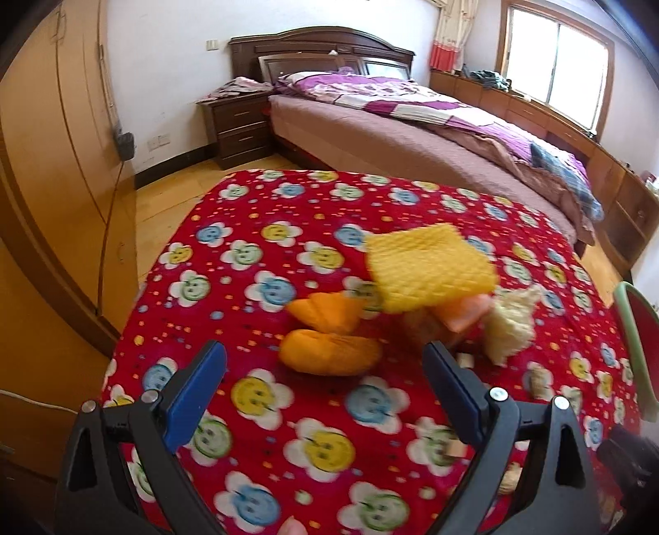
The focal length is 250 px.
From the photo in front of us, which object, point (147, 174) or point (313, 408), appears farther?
point (147, 174)

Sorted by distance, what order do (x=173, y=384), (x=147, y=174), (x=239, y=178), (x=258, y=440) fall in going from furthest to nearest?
(x=147, y=174)
(x=239, y=178)
(x=258, y=440)
(x=173, y=384)

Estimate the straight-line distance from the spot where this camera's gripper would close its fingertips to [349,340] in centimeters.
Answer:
2.6

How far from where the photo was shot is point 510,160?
645mm

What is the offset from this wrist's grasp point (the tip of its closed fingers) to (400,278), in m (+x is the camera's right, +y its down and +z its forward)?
(0.041, -0.031, 0.006)

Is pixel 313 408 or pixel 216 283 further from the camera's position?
pixel 216 283

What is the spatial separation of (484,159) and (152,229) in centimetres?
160.8

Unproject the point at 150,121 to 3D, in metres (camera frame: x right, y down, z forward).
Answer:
(-1.253, -1.076, 1.234)

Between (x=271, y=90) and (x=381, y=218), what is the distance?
174.0cm

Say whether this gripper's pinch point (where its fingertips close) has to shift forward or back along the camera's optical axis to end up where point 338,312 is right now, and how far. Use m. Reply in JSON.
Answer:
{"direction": "forward", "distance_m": 0.042}

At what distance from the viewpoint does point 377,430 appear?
0.427 ft

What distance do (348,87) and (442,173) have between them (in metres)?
1.14

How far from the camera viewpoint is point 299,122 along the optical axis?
1.28m

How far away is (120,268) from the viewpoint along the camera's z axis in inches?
26.12

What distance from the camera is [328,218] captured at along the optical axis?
27.0cm

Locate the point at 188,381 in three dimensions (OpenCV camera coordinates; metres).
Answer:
(-0.050, 0.039, 0.075)

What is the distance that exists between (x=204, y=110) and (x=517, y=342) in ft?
6.41

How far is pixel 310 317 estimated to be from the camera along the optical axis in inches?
6.64

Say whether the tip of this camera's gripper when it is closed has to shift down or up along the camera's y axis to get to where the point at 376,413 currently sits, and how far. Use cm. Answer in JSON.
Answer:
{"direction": "down", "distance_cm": 5.3}

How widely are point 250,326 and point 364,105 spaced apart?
133.9 cm

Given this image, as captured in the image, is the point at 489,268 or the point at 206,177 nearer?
the point at 489,268

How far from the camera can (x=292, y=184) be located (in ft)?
1.04

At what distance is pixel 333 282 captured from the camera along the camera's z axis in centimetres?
21.0

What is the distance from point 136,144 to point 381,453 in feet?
6.85

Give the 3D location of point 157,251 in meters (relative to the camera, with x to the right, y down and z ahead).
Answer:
(-0.823, -0.099, 1.028)

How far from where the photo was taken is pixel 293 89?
1.38 meters

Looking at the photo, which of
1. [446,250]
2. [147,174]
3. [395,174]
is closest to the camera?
[446,250]
